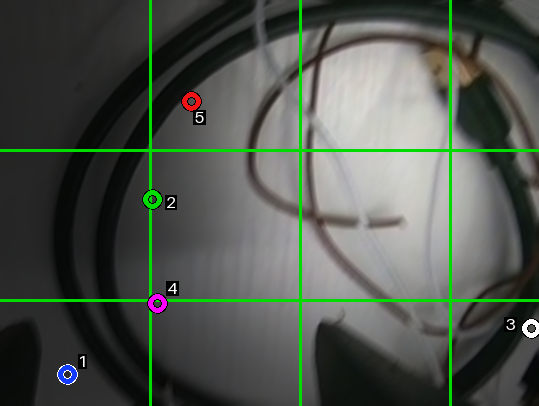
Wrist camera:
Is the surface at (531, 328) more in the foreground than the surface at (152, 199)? no
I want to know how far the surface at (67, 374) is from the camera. Approximately 7.5 inches.
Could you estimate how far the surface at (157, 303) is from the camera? Depth: 7.5 inches.
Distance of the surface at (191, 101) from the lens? It's 7.0 inches away.
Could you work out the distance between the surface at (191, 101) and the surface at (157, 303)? About 2.3 inches.
